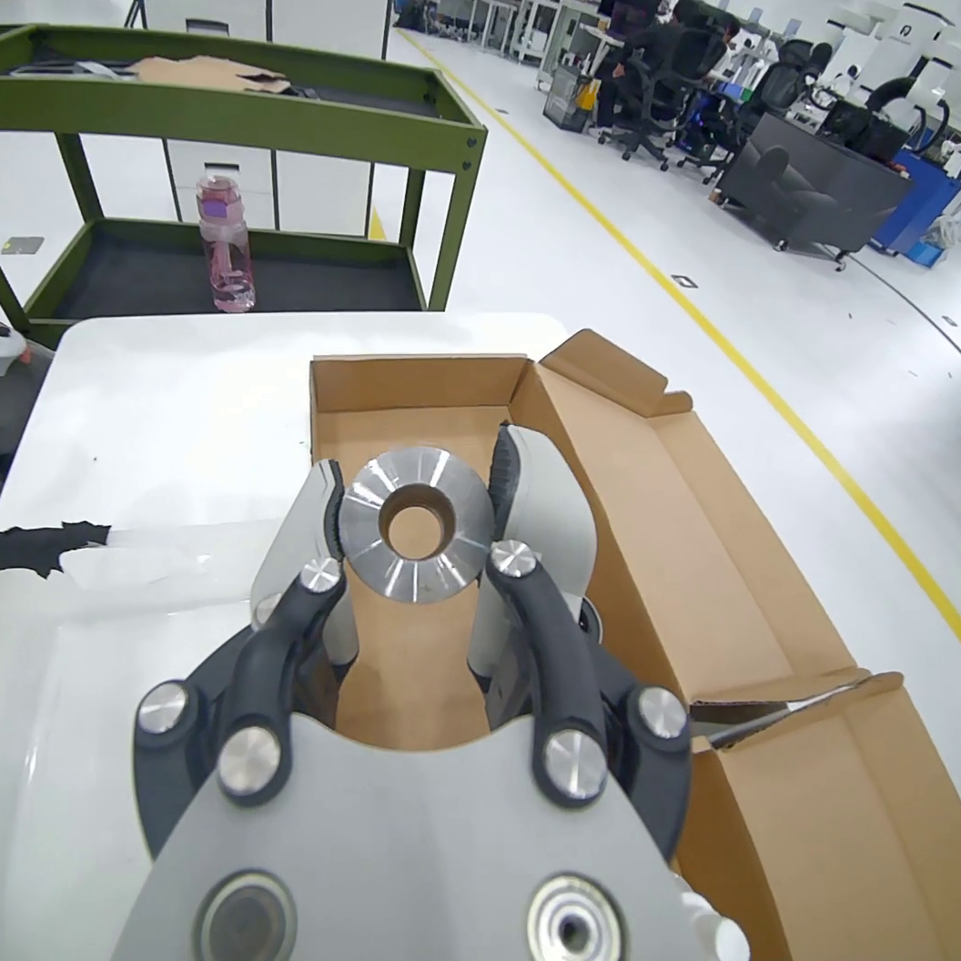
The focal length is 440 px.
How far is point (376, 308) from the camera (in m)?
0.859
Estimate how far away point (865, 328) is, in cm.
233.4
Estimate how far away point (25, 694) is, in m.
0.262
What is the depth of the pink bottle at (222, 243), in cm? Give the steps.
Physical span ≈ 7.6 cm
Endpoints: (204, 246), (248, 240)
Span in the image = √((248 − 204)² + (246 − 240)²) = 44 px
Distance = focal length × physical span / span in the image = 440 × 7.6 / 44 = 76.0 cm
